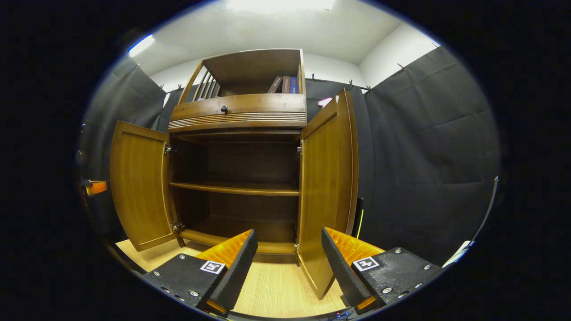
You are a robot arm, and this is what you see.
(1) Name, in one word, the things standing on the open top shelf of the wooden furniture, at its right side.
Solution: Books
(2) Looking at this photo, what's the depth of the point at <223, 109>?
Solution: Maybe 0.452 m.
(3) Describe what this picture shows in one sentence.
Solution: A wide-angle view shows a brown wooden cabinet with both lower doors open, with two gripper fingers in the foreground.
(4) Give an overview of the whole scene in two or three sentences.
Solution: A wooden cabinet stands on a light wood-look floor with its two doors open, revealing empty shelving inside, and a few books sit in the open section at the top. Dark sheets of material cover much of the surrounding walls below a white ceiling with lights. Two black gripper fingers with orange inner surfaces and black-and-white markers reach in from the bottom of the view.
